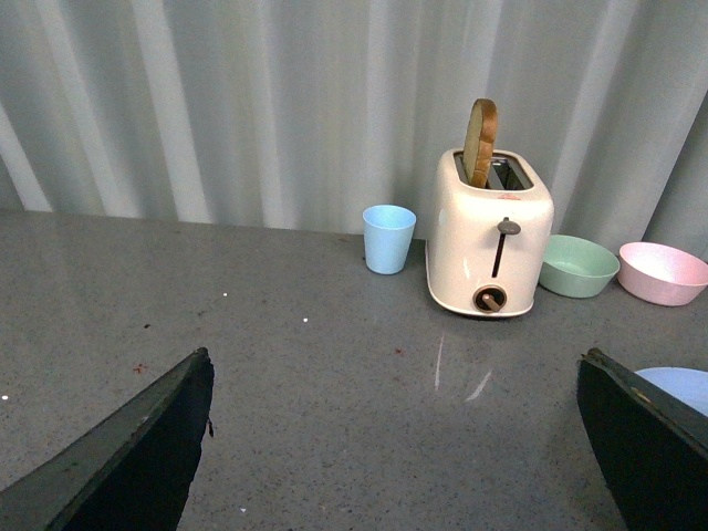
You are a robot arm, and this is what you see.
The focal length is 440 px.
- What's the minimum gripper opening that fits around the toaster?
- 0.133 meters.
